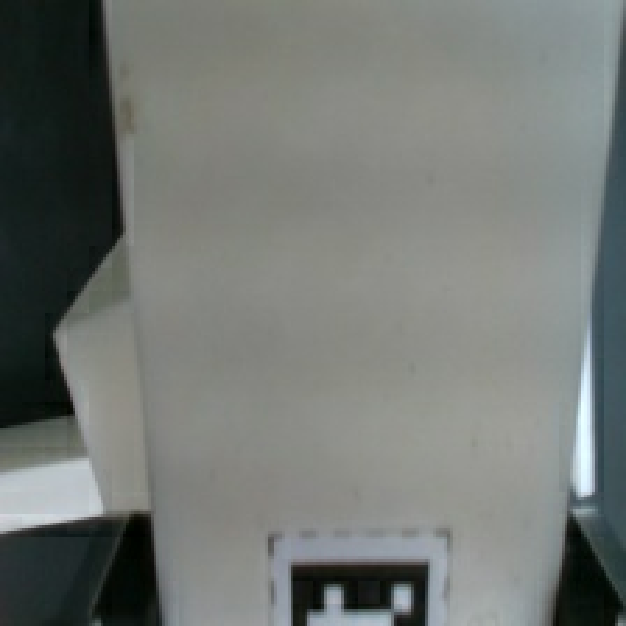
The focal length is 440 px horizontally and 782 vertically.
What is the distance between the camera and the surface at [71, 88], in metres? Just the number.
0.218
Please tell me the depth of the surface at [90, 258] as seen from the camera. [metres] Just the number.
0.235
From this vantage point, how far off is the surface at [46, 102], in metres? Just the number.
0.219
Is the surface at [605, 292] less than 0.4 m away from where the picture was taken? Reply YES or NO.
YES
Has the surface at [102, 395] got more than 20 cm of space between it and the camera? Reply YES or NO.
NO
